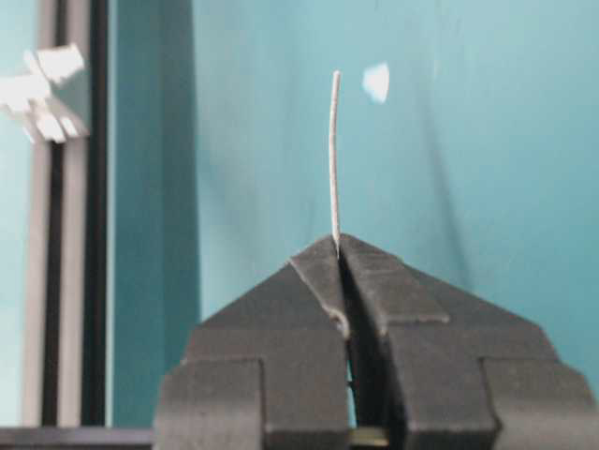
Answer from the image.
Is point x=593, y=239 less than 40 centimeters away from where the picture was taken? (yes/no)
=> yes
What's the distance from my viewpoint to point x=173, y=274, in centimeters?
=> 22.8 centimeters
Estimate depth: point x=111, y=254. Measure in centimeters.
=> 22.2 centimeters
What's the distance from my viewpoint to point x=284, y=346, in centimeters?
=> 8.1 centimeters
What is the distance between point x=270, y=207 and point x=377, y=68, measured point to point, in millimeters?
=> 70 millimeters
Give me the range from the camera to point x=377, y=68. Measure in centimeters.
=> 24.0 centimeters
